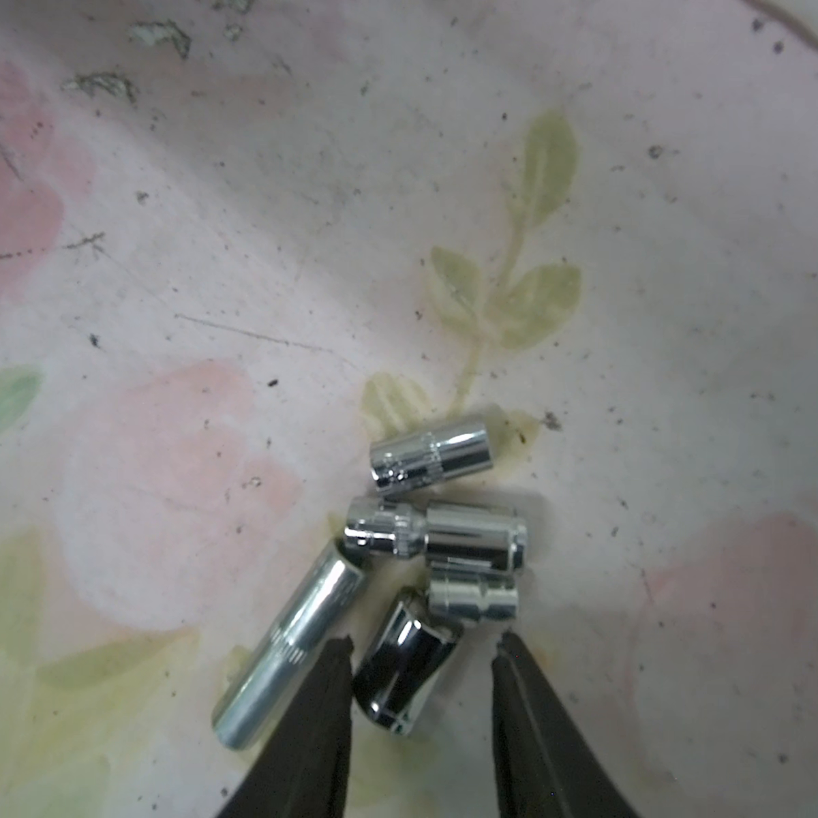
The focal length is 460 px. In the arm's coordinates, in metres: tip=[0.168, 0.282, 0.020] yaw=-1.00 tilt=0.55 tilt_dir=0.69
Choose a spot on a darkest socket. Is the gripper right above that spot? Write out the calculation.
Darkest socket: pixel (401, 673)
Going straight down, the gripper lands at: (419, 664)
Gap right in the image ~ -0.003 m
Gap up in the image ~ -0.001 m
Image right, in the arm's axes = (cos(yaw), sin(yaw)) = (cos(-1.00), sin(-1.00)) = (0.540, -0.841)
Image up, in the arm's axes = (-sin(yaw), cos(yaw)) = (0.841, 0.540)
Move = gap right * image right + gap up * image up = -0.003 * (0.540, -0.841) + (-0.001) * (0.841, 0.540) = (-0.002, 0.002) m
Target = tip + move = (0.168, 0.282) + (-0.002, 0.002) = (0.166, 0.284) m
Distance to move = sqrt((-0.002)**2 + 0.002**2) = 0.003 m
Lined up (within 0.02 m)? 0.003 < 0.02, so yes
